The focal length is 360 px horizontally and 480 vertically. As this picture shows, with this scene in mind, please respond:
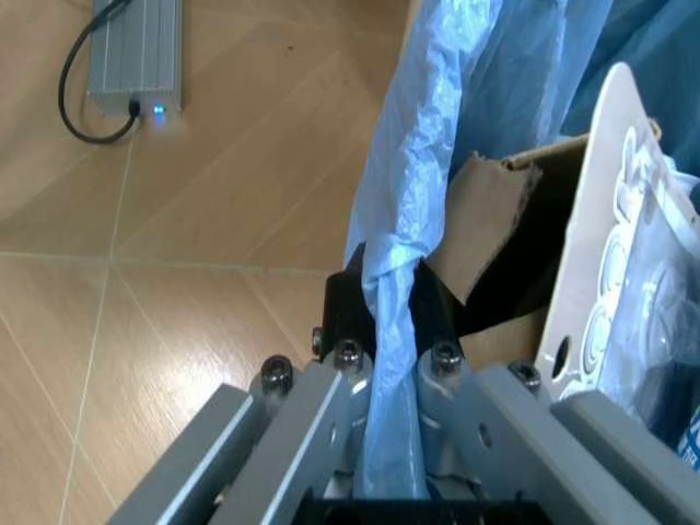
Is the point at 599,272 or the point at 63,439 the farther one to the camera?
the point at 63,439

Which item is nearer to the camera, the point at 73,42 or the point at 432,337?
the point at 432,337

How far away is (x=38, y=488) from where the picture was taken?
0.45 metres

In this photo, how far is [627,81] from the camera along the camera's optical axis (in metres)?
0.07

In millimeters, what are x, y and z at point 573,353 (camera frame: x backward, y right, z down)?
(-77, 50, 15)

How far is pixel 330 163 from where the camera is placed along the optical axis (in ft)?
2.08

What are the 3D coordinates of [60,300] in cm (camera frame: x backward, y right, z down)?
(-50.9, -41.3, 3.9)

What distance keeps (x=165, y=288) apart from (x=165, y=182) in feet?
0.45

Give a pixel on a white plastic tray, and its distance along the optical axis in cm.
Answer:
(611, 242), 8.0 cm

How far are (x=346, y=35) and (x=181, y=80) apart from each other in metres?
0.32

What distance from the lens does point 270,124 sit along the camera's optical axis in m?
0.64

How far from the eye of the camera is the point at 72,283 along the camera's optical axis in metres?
0.52

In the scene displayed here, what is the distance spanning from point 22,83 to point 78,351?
0.36 metres

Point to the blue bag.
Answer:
(421, 164)

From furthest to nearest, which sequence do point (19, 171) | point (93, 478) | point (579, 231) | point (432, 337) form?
point (19, 171)
point (93, 478)
point (432, 337)
point (579, 231)

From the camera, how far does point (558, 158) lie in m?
0.11

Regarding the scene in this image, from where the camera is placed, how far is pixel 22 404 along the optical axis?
47.0 cm

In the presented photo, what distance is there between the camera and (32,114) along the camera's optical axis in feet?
1.87

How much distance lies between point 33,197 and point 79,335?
184mm
